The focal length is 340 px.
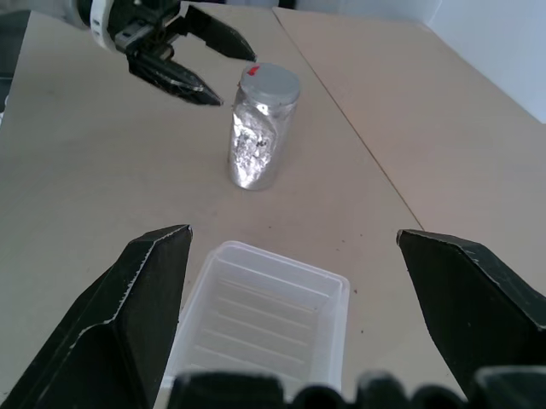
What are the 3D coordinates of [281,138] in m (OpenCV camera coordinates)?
(0.011, -0.059, 0.303)

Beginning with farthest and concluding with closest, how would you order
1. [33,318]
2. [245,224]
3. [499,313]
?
[245,224] → [33,318] → [499,313]

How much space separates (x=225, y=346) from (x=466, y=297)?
0.666ft

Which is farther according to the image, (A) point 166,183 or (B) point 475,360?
(A) point 166,183

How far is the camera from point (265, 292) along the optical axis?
0.900ft

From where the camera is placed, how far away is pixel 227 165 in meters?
0.363

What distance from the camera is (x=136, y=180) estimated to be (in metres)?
0.322

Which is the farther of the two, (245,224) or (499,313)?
(245,224)

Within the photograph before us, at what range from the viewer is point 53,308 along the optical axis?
0.769ft

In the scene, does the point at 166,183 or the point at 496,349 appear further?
the point at 166,183

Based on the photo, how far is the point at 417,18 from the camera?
0.858 meters

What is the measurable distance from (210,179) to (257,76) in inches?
4.68

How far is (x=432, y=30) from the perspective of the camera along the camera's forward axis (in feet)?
2.735

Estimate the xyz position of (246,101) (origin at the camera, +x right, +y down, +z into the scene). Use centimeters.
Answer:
(-1.8, -8.3, 27.6)

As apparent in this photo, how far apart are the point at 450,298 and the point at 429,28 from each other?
38.16 inches

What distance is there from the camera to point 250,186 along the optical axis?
34.3 centimetres

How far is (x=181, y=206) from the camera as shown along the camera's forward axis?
1.033 feet

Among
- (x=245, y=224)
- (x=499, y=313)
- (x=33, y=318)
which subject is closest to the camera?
(x=499, y=313)

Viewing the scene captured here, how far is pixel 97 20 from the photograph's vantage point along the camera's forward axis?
0.852 ft

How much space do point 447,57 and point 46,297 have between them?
2.798 feet

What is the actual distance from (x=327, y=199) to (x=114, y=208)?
209 millimetres

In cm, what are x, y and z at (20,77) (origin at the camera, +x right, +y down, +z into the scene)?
(-28.3, -14.3, 38.0)

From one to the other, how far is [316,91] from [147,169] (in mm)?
293
